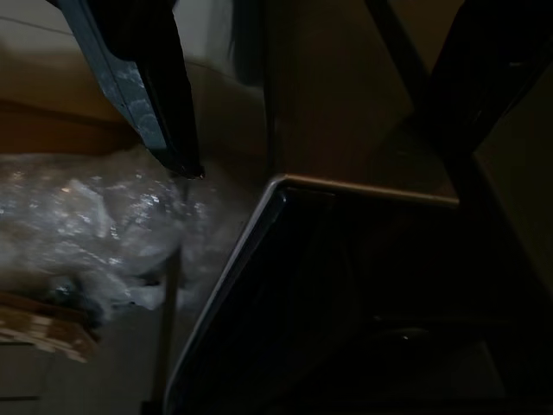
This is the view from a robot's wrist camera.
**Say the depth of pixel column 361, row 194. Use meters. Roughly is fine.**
0.08

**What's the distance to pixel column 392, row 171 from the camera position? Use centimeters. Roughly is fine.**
8

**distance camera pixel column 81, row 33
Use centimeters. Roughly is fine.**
6

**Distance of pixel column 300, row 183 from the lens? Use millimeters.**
77

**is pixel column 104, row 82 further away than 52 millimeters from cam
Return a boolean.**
True

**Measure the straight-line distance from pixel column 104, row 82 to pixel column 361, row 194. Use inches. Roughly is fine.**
2

